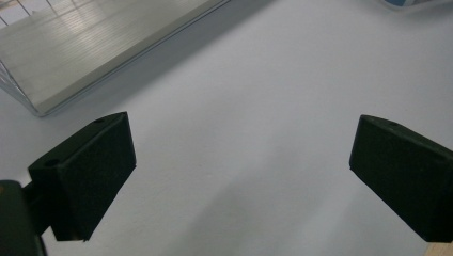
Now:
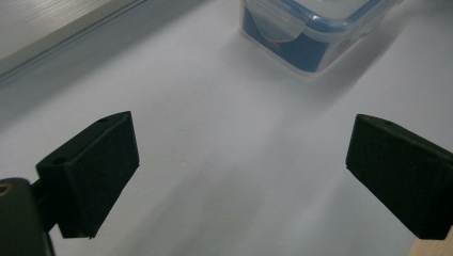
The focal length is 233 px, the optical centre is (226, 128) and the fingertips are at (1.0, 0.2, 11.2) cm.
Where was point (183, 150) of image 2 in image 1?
[207, 164]
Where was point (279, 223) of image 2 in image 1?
[294, 229]
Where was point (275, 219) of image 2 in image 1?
[290, 225]
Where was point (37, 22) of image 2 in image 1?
[87, 60]
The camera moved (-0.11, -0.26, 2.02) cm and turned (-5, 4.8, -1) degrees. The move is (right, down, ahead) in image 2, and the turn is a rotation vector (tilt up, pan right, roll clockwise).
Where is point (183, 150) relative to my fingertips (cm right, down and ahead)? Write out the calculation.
Match in image 1: (207, 164)
Lens distortion: small
With the camera's turn undone = (207, 164) rotated by (5, -4.8, 1) degrees = (187, 143)
Parallax in y = 143 − 150 = -7 px, too small to triangulate
Depth by eye ≈ 14.6 cm
Right of the camera = (x − centre x) × depth ÷ focal length = (183 − 226) × 14.6 ÷ 233 = -2.7 cm
Down from the camera = (y − centre y) × depth ÷ focal length = (150 − 128) × 14.6 ÷ 233 = 1.4 cm
Offset = (right, down, depth) − fingertips = (-2.7, 1.4, 14.6) − (1.0, 0.2, 11.2) = (-3.7, 1.2, 3.4) cm
Is that point where the fingertips would close? no
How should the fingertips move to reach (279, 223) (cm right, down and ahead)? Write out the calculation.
Match in image 1: (294, 229)
Lens distortion: small
With the camera's turn undone = (294, 229) rotated by (5, -4.8, 1) degrees = (270, 205)
Parallax in y = 205 − 223 = -18 px
Pixels from centre = 205 − 128 = 77 px
Depth = (focal length × move down − pixels from centre × move ahead) ÷ parallax = (233 × (-0.26) − 77 × 2.02) ÷ (-18) = (-60.58 − 155.54) ÷ (-18) = -216.12 ÷ (-18) = 12.0 cm
Right of the camera = (x − centre x) × depth ÷ focal length = (279 − 226) × 12.0 ÷ 233 = 2.7 cm
Down from the camera = (y − centre y) × depth ÷ focal length = (223 − 128) × 12.0 ÷ 233 = 4.9 cm
Offset = (right, down, depth) − fingertips = (2.7, 4.9, 12.0) − (1.0, 0.2, 11.2) = (1.7, 4.7, 0.8) cm
Is that point where the fingertips would close? no
